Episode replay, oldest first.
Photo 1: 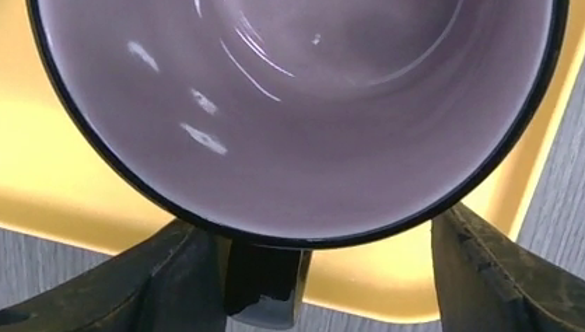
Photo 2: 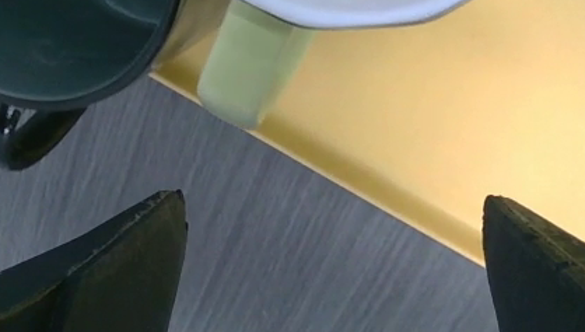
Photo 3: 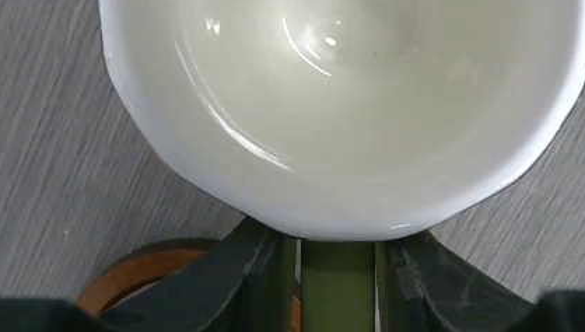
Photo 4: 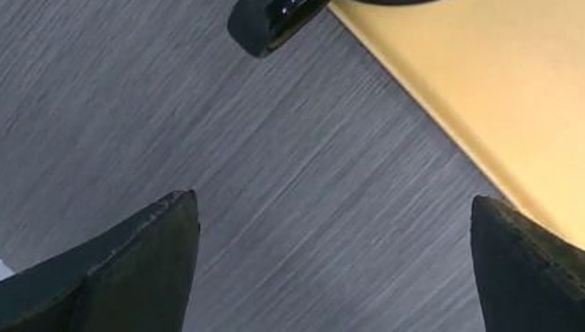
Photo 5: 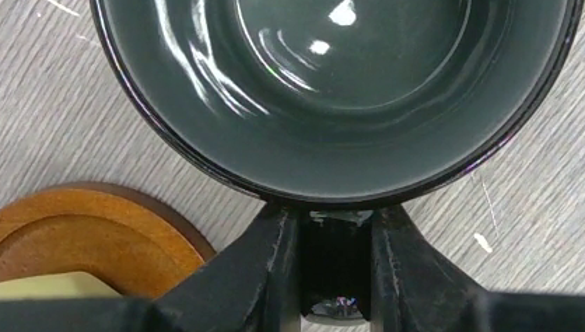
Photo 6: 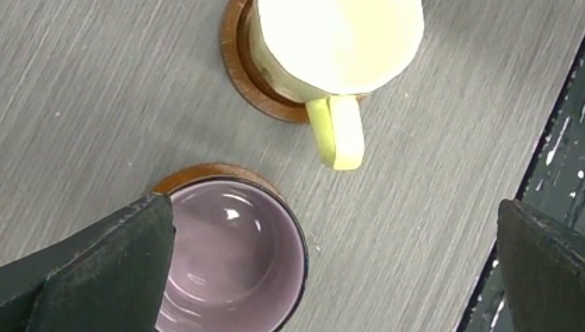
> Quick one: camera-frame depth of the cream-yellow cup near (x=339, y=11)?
28.9cm
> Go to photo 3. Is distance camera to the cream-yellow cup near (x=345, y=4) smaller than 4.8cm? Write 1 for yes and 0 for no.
0
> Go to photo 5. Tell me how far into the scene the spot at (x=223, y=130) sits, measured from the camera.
12.1cm
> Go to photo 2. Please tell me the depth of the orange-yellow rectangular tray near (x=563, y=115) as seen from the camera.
21.7cm
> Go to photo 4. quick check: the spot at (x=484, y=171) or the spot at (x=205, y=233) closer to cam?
The spot at (x=484, y=171)
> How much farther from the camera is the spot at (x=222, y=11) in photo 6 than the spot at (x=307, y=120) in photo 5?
27.0cm
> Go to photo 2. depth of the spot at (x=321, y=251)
26.9cm
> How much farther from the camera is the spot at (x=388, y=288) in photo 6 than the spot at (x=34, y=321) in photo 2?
33.9cm
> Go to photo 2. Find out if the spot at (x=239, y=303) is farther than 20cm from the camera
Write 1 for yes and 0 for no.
1
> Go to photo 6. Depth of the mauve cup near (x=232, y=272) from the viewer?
36.9cm
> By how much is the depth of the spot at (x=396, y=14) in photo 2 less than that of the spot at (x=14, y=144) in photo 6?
27.5cm
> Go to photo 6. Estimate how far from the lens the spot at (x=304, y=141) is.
41.1cm
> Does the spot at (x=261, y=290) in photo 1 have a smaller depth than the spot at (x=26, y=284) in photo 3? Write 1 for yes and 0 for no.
1
